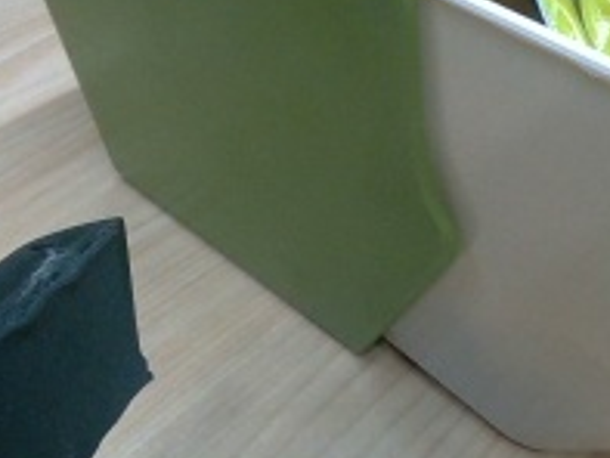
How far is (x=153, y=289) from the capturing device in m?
0.21

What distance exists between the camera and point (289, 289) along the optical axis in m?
0.20

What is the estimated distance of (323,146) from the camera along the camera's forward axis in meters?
0.14

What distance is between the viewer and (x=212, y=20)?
0.473 feet

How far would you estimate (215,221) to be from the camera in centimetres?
20.8

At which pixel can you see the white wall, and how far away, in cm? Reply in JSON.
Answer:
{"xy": [596, 276], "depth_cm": 9.4}

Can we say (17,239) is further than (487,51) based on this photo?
Yes

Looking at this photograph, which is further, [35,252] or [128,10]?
[128,10]

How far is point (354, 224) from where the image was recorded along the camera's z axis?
0.482ft

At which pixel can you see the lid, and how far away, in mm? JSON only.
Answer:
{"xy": [243, 75], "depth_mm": 148}

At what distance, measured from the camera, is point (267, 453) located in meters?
0.17

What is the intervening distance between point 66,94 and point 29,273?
0.772 ft

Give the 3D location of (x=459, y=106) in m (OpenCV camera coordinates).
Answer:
(0.023, -0.018, 0.096)

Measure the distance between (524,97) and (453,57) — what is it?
0.040 ft

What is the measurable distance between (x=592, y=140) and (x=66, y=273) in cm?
6.4

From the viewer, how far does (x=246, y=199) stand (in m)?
0.18

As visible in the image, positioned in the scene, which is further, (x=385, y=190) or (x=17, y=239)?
(x=17, y=239)

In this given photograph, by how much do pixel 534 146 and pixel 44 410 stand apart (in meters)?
0.07

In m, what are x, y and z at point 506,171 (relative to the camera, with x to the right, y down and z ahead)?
(0.030, -0.008, 0.096)
